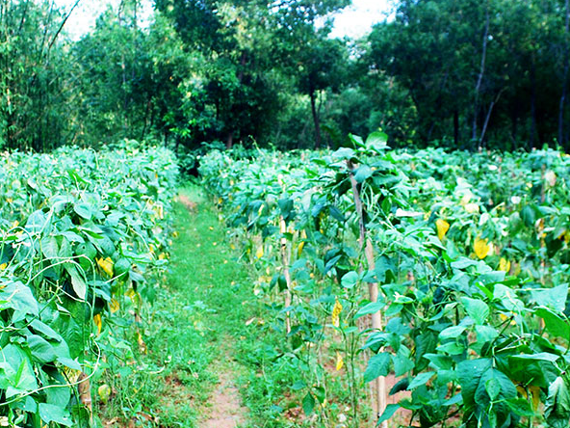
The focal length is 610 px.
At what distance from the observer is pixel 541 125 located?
2432 centimetres

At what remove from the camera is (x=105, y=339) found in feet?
8.18

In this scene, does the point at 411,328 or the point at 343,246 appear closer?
the point at 411,328

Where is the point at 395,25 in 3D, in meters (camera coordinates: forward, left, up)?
(23.23, -4.06, 6.90)

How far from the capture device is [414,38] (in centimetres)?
2264

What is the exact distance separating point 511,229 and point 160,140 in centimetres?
2114

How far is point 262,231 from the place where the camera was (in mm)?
4431

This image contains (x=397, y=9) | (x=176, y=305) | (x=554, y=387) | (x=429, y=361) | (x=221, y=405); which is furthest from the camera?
(x=397, y=9)

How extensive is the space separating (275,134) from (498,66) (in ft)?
29.3

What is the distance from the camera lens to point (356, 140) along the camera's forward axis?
6.99 feet

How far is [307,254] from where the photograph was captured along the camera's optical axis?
2.98 meters

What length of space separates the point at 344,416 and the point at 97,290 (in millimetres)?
1781

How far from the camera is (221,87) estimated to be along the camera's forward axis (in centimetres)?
2294

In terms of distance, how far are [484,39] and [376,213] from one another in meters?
22.0

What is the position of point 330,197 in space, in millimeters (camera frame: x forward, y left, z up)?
(2340, -174, 61)

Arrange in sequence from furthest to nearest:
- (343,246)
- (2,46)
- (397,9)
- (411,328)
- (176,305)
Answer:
(397,9) → (2,46) → (176,305) → (343,246) → (411,328)

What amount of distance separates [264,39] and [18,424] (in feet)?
73.7

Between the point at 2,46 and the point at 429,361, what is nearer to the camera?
the point at 429,361

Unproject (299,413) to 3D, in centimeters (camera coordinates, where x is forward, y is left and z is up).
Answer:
(331, -8, -111)

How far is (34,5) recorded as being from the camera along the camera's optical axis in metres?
20.5

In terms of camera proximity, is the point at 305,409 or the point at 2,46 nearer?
the point at 305,409

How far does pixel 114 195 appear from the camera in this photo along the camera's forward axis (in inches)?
108

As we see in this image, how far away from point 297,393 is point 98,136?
72.2 feet
